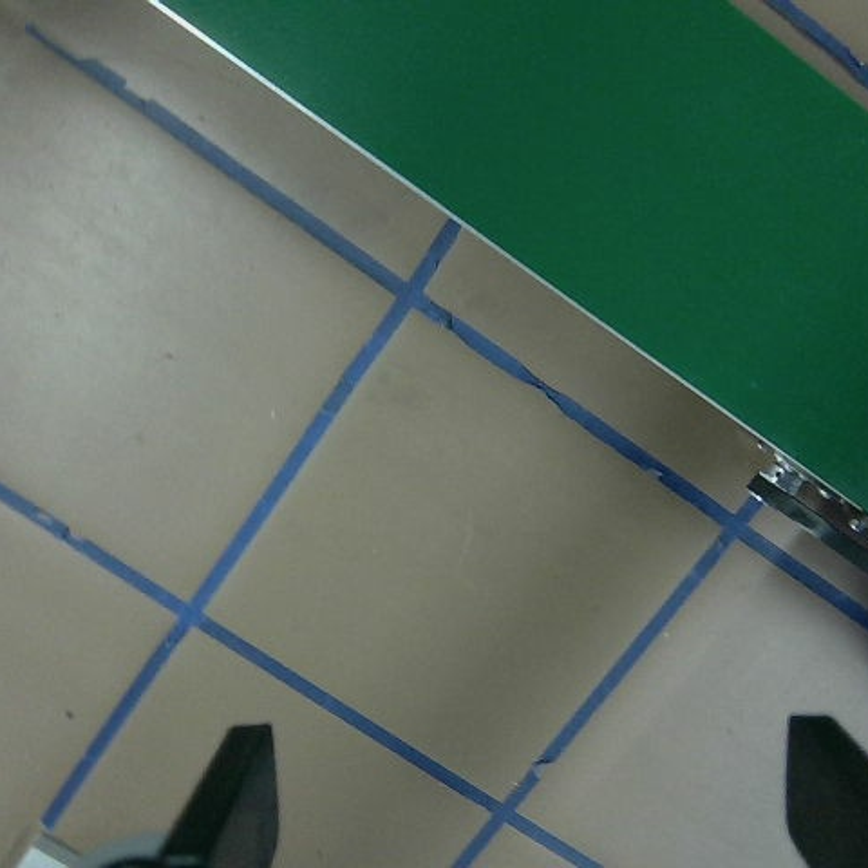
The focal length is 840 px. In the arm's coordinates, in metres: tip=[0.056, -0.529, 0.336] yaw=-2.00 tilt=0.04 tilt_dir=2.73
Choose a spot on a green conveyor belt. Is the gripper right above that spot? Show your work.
Green conveyor belt: pixel (646, 149)
Spot straight below the gripper: (484, 447)
Gap right in the picture ≈ 0.077 m
Gap up in the picture ≈ 0.153 m
Picture right, in the arm's axes = (cos(yaw), sin(yaw)) = (cos(-2.00), sin(-2.00)) = (-0.416, -0.909)
Picture up, in the arm's axes = (-sin(yaw), cos(yaw)) = (0.909, -0.416)
Move = gap right · picture right + gap up · picture up = 0.077 · (-0.416, -0.909) + 0.153 · (0.909, -0.416) = (0.107, -0.134) m
Target = tip + move = (0.056, -0.529) + (0.107, -0.134) = (0.163, -0.663) m
Length of the move = √(0.107² + (-0.134)²) = 0.171 m
Lined up (within 0.02 m)? 0.171 ≥ 0.02, so no
